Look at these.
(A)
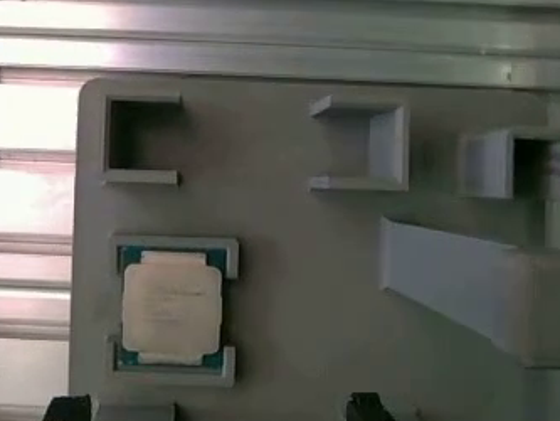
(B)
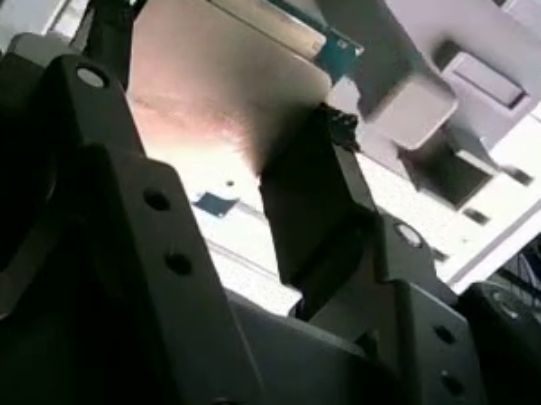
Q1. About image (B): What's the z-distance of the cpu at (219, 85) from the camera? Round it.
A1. 14 cm

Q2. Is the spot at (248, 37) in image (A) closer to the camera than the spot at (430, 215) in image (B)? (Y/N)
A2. Y

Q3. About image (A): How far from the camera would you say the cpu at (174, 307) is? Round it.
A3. 29 cm

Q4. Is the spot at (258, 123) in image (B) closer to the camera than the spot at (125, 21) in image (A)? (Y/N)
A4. Y

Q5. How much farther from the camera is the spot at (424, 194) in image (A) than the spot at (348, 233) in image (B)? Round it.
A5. 19 cm

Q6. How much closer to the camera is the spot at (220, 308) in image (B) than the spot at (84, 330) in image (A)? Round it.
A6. 22 cm

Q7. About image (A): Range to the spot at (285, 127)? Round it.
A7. 31 cm

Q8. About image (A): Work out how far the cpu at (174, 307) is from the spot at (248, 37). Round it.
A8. 13 cm

